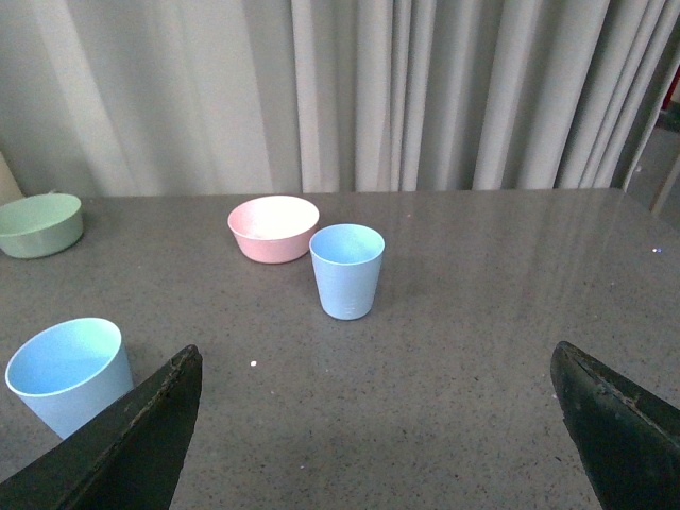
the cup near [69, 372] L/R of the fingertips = Left
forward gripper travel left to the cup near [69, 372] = 7 inches
